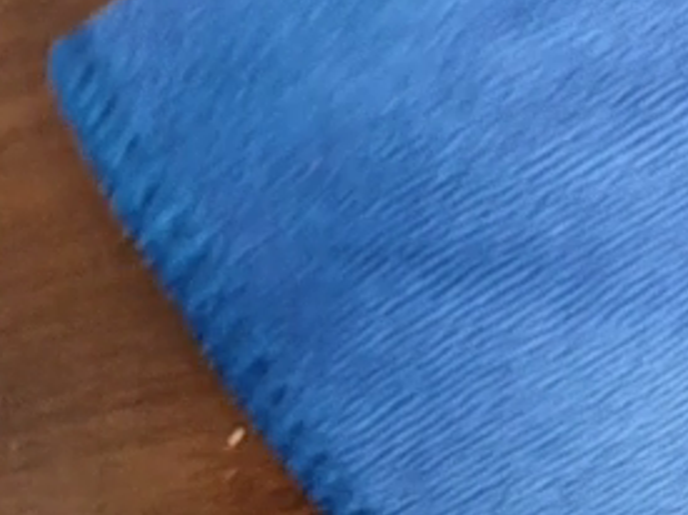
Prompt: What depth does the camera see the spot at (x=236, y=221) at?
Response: Depth: 8.9cm.

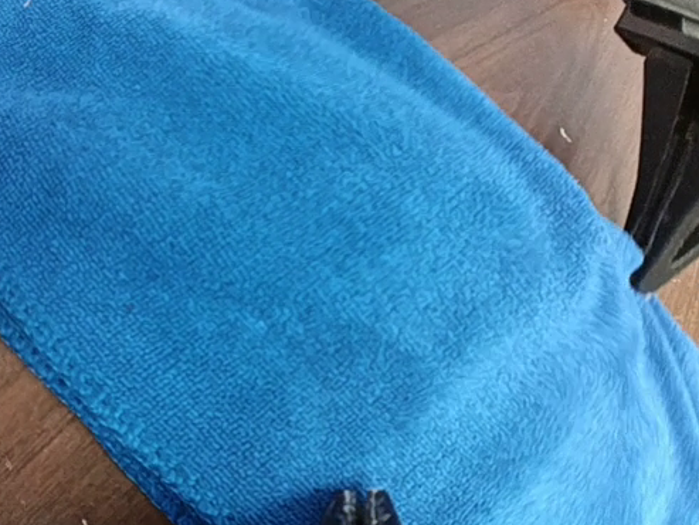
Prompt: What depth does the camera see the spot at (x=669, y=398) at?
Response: Depth: 14.0cm.

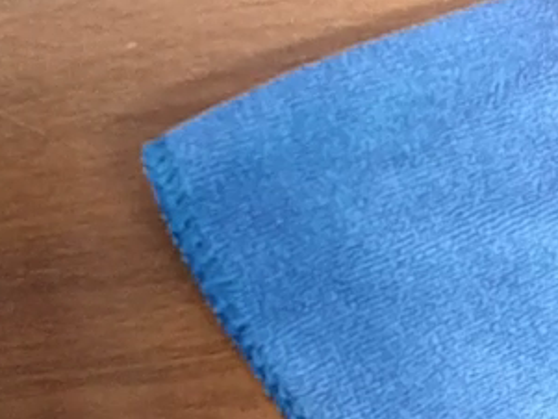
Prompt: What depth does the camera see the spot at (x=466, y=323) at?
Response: Depth: 11.9cm.

